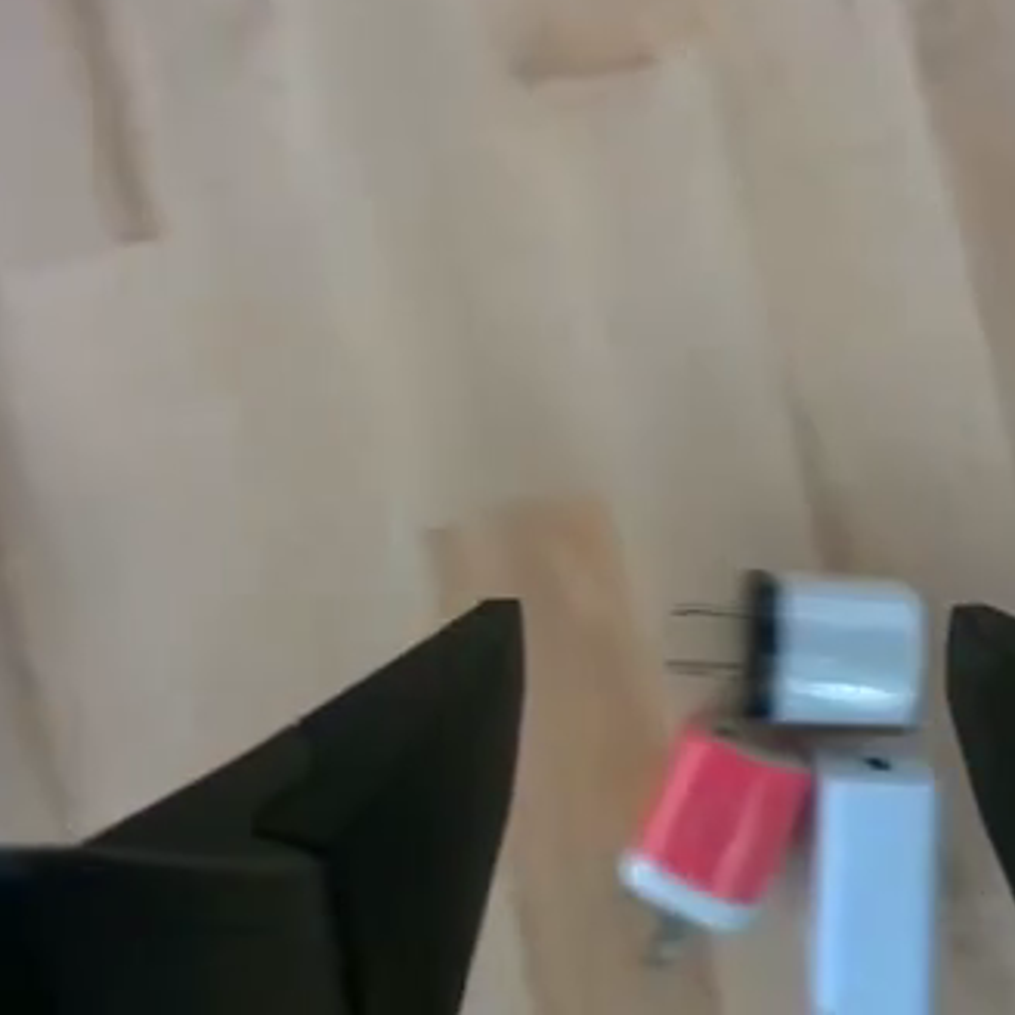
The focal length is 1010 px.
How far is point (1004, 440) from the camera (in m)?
0.26
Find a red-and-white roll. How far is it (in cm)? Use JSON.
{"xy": [722, 827], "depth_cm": 22.4}
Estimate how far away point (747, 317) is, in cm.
26.3
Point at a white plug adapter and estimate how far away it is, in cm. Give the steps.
Pixel: (840, 654)
Opposite edges: (744, 651), (926, 651)
Apparent size = 926 - 744 = 182 px
Real size ≈ 4.2 cm
Depth = focal length · real size / apparent size = 1010 · 4.2 / 182 = 23.3 cm
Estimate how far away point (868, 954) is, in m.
0.21
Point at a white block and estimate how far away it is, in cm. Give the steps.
Pixel: (877, 877)
Opposite edges: (811, 874), (934, 877)
Apparent size = √((934 - 811)² + (877 - 874)²) = 123 px
Real size ≈ 2.6 cm
Depth = focal length · real size / apparent size = 1010 · 2.6 / 123 = 21.3 cm
